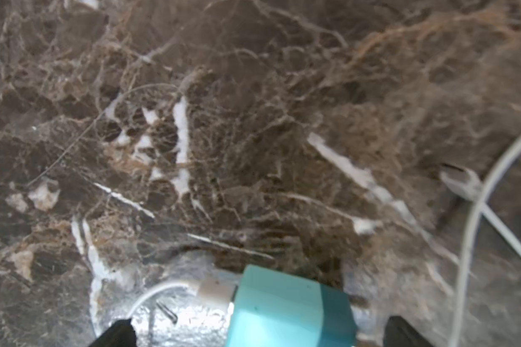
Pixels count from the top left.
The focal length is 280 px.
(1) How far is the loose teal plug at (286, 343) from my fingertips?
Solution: 0.6 in.
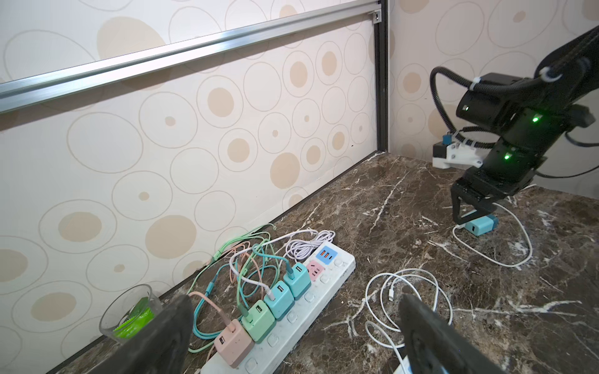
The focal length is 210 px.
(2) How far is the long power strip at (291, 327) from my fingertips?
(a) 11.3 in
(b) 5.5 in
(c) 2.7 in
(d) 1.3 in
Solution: a
